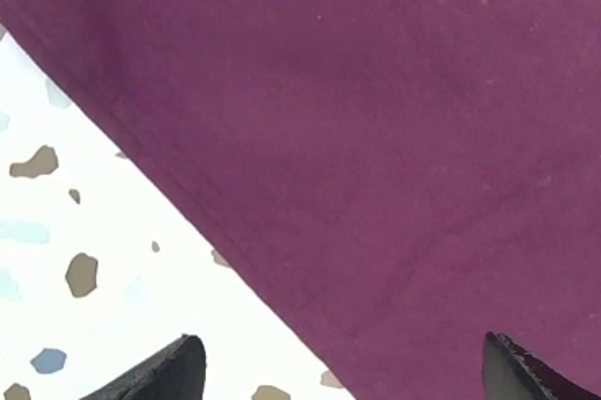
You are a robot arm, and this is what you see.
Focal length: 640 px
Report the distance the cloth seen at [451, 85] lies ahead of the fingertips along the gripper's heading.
11.5 cm in the pointing direction.
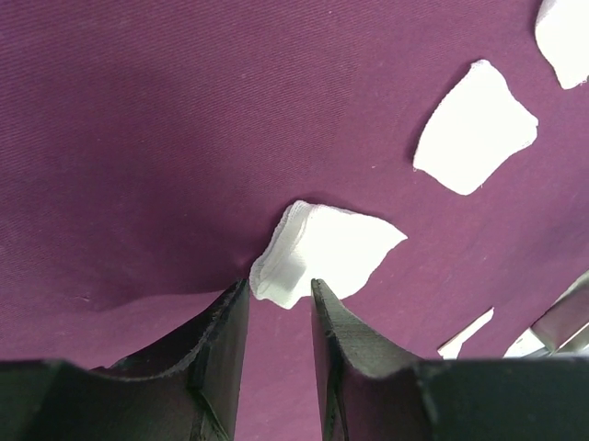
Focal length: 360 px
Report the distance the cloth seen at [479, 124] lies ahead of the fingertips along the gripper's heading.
5.8 cm in the pointing direction.
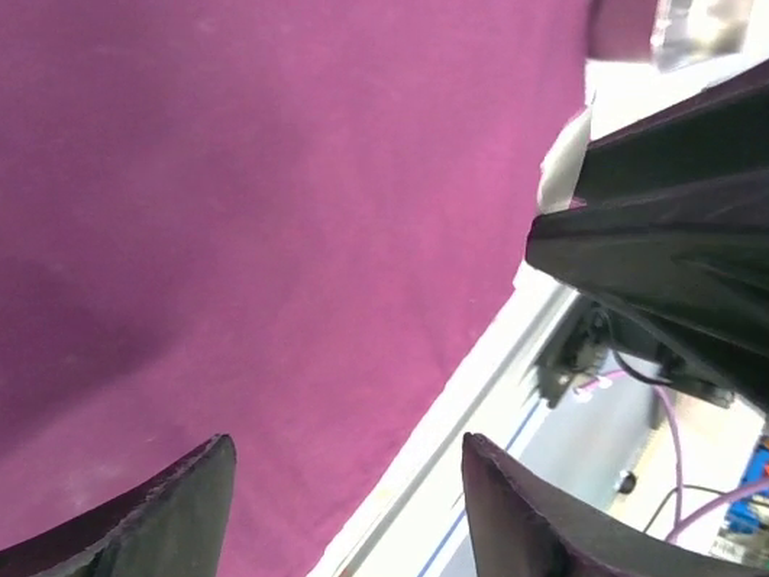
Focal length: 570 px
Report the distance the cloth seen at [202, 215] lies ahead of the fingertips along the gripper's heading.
6.6 cm in the pointing direction.
